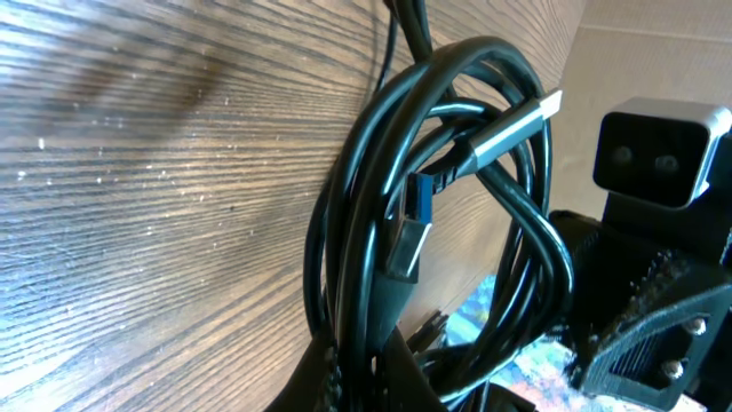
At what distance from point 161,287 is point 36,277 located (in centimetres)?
4.7

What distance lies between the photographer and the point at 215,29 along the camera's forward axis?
5.54 inches

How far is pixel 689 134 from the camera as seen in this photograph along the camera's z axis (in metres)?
0.152

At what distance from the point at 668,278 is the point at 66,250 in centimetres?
23.0

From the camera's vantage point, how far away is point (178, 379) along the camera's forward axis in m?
0.188

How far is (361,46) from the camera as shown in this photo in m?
0.217

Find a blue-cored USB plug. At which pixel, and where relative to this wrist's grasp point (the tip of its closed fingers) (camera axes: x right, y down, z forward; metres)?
[410, 234], offset (0.010, -0.028, -0.017)

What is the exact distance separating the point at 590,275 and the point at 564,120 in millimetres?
746

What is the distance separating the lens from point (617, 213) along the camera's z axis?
0.642ft

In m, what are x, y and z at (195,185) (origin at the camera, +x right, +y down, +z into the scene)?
(-0.073, -0.009, 0.157)

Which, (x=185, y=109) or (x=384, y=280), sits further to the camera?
(x=185, y=109)

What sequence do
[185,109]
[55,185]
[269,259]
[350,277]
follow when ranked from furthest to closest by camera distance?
[269,259] → [185,109] → [55,185] → [350,277]

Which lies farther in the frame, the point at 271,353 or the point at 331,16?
the point at 271,353

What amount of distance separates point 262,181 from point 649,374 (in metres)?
0.197

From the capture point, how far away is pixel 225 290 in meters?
0.194

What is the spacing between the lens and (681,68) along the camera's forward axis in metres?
0.697

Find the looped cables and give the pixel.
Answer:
(379, 218)

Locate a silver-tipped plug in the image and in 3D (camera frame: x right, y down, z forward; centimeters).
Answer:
[515, 124], at (3.9, -2.2, 9.7)

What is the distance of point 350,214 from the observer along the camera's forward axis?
0.268 feet

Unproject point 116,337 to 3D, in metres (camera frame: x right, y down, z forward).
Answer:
(-0.103, 0.053, 0.151)
